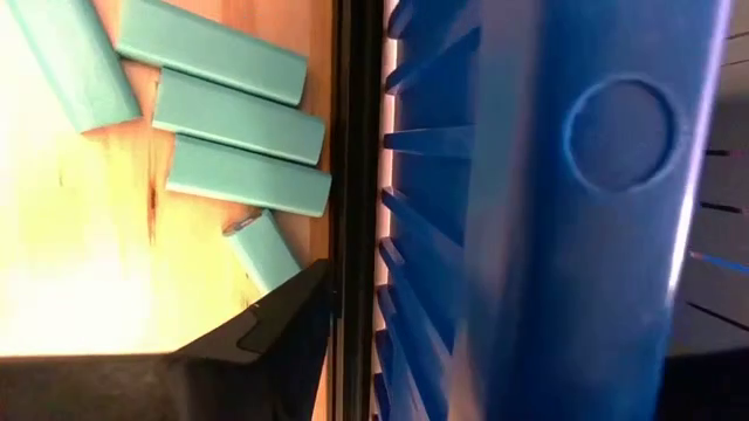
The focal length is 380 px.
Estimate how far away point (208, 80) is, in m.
0.18
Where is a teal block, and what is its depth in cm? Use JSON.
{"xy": [61, 23], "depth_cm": 14.8}
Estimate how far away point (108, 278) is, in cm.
16.8
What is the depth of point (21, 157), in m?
0.15
